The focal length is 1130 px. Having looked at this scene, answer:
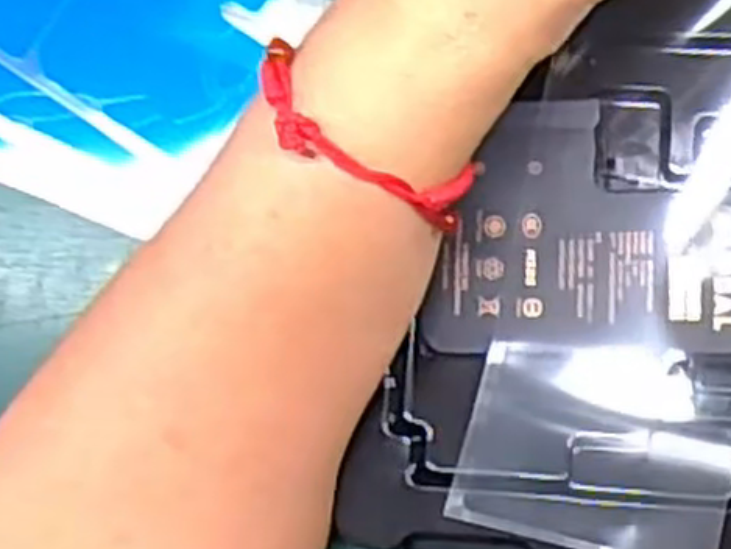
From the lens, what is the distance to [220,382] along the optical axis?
10.04 inches

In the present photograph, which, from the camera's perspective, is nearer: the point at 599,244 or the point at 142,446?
the point at 142,446

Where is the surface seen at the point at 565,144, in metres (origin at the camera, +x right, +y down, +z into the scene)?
(0.053, -0.034, 0.292)

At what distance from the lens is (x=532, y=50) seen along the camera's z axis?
234 millimetres

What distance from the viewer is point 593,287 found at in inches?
11.30

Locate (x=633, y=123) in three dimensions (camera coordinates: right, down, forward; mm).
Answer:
(70, -39, 287)

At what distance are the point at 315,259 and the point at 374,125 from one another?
1.33 inches

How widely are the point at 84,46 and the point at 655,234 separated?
0.576 feet

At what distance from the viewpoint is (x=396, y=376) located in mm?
298

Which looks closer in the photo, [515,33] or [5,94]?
[515,33]

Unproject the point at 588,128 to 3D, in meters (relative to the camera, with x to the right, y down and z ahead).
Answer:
(0.059, -0.038, 0.290)

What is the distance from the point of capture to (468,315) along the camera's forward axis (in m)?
0.296

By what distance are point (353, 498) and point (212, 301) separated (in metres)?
0.071

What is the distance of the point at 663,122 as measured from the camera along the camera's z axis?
28.6 centimetres

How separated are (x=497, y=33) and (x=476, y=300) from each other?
0.291 ft

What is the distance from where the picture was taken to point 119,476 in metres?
0.263

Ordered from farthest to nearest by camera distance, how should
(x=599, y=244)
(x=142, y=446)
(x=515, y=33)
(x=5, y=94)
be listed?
1. (x=5, y=94)
2. (x=599, y=244)
3. (x=142, y=446)
4. (x=515, y=33)

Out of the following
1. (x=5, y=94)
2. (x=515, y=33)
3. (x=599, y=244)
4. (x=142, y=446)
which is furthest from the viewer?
(x=5, y=94)

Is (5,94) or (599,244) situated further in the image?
(5,94)

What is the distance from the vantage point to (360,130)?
236mm

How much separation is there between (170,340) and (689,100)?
140 mm

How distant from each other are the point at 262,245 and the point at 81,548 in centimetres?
8.0

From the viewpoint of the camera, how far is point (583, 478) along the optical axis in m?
0.285
